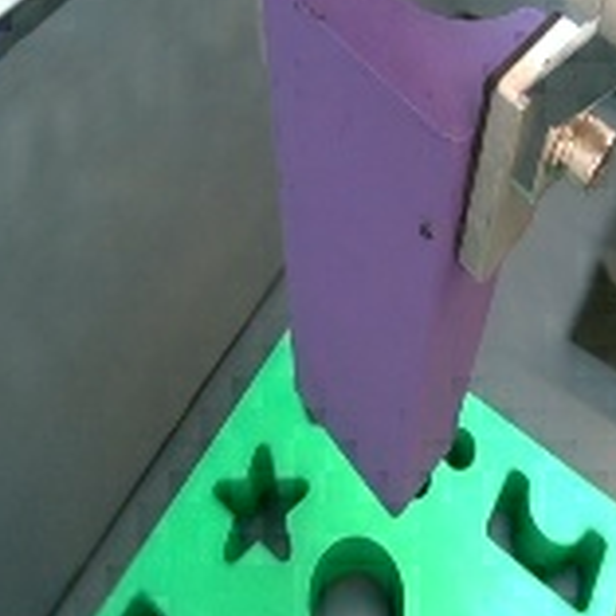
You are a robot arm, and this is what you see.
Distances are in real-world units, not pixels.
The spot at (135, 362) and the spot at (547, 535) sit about 0.272 m from each other.
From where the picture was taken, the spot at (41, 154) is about 0.387 m away.
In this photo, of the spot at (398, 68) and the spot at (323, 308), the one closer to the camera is the spot at (398, 68).
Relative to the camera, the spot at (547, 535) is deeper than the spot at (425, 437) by 0.138 m.
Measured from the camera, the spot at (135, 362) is 0.422 m away.
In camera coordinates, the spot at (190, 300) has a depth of 0.446 m.
